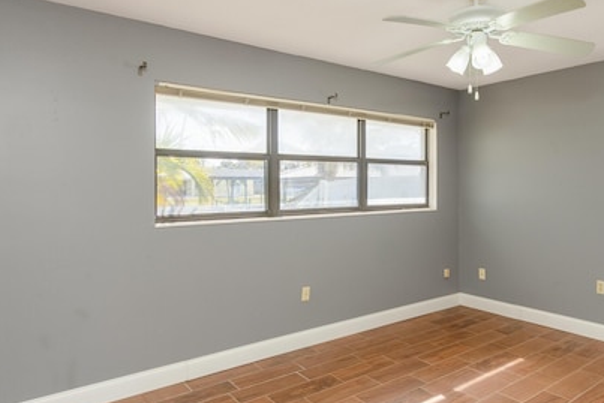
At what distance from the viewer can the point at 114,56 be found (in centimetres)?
304

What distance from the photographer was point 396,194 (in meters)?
4.53

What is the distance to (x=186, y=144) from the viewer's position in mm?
3376

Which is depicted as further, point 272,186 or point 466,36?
point 272,186

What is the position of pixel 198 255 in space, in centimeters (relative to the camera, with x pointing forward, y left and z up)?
(337, 70, -37)

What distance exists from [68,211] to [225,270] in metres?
1.07

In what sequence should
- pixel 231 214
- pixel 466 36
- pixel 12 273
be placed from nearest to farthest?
1. pixel 466 36
2. pixel 12 273
3. pixel 231 214

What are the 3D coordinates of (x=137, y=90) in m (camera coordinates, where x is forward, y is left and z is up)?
(3.12, 1.04, 0.73)

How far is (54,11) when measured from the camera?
286 cm

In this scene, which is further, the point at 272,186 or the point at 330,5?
the point at 272,186

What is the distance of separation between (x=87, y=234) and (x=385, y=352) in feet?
7.55

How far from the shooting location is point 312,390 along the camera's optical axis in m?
3.07

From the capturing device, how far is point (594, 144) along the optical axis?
3630mm

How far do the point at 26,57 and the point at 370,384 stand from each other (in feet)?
9.52

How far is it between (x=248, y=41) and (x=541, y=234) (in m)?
3.15

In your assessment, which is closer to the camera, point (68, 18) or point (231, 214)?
point (68, 18)

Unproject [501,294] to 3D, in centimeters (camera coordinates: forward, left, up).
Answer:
(446, -206, -96)

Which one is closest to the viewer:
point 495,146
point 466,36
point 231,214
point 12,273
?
point 466,36

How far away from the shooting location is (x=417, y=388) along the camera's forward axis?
9.82ft

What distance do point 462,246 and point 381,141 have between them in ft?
5.05

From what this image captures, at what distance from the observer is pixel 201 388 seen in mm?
3188

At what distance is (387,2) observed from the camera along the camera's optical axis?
8.33ft

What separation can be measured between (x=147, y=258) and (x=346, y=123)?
203cm
